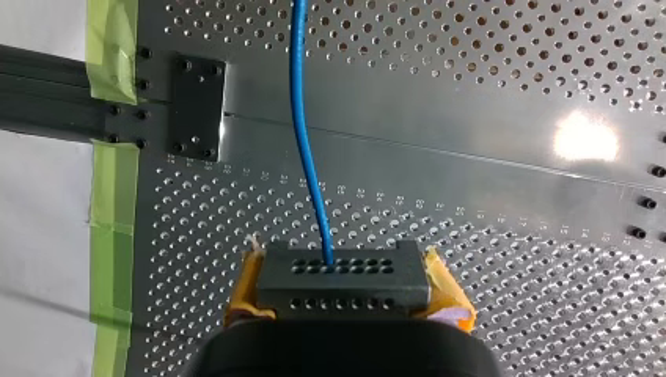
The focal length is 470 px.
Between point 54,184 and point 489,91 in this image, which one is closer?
point 489,91

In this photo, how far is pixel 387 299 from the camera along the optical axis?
0.11m

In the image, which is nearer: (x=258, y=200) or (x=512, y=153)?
(x=512, y=153)

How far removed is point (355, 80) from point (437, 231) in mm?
170

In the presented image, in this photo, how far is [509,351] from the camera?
1.633 ft

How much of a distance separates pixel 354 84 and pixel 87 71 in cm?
27.2

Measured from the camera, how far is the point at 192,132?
1.563 ft

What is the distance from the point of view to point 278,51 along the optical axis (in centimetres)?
45.1

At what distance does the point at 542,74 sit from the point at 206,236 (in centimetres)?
36.7

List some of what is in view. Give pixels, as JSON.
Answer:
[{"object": "connector", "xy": [343, 266]}, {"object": "cable", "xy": [307, 142]}]

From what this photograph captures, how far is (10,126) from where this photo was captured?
51.1cm

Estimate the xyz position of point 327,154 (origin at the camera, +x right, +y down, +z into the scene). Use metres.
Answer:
(-0.008, -0.047, 0.470)

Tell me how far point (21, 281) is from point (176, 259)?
19.9cm

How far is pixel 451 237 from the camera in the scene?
18.72 inches

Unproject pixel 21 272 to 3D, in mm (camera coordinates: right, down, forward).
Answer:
(-364, 82, 550)

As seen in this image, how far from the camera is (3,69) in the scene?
0.49m

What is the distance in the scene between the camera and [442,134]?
452mm

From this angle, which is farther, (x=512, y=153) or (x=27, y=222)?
(x=27, y=222)
